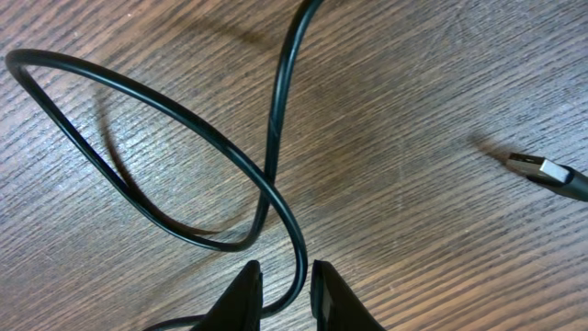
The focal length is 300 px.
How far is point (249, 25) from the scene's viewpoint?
0.096 metres

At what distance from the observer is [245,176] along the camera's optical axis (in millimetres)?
113

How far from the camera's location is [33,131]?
0.109 metres

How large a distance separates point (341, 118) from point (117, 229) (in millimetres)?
100

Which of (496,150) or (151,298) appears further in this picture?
(151,298)

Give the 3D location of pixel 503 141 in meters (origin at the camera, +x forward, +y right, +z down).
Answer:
(0.108, 0.077, -0.009)

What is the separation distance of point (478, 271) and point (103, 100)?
16.3 centimetres

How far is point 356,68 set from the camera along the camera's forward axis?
100 millimetres

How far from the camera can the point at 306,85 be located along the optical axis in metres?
0.102

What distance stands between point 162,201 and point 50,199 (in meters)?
0.045

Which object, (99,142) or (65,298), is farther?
(65,298)

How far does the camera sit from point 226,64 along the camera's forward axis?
0.330 ft

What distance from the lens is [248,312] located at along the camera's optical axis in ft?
0.226

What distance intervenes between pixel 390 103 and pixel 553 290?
0.113 m

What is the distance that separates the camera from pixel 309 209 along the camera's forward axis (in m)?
0.117

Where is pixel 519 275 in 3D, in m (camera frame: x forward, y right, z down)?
(0.127, 0.099, 0.048)
